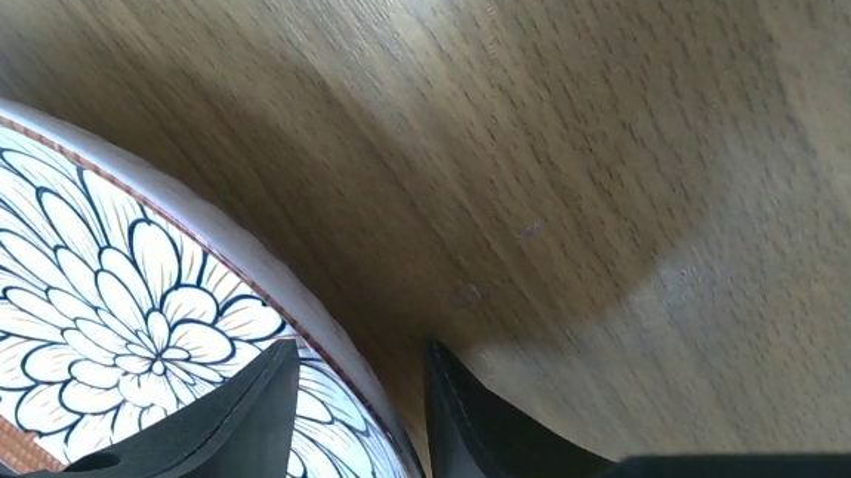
how far left or right do the fingers have to go to be in line with the white-and-dark floral plate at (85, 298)
Reply in plain English. Answer: The side offset from the fingertips to the white-and-dark floral plate works out to 8.2 cm left.
Suppose you drive the end effector forward by 6.1 cm. Would you still come up short of the white-and-dark floral plate? Answer: Nope
